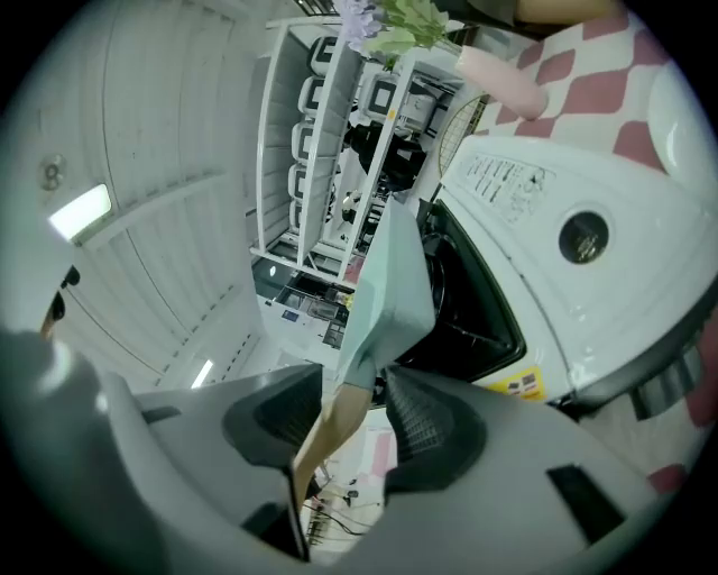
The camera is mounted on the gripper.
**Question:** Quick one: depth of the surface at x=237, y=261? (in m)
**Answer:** Around 2.491 meters

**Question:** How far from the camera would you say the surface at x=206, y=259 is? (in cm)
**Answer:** Around 184.8 centimeters

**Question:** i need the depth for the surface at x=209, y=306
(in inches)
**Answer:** Around 84.6 inches

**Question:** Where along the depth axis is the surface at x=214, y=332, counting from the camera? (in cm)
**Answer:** Around 238.5 centimeters

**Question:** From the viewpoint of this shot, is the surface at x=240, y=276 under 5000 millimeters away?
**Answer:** Yes

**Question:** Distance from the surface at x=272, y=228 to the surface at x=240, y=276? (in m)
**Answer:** Around 1.729 meters

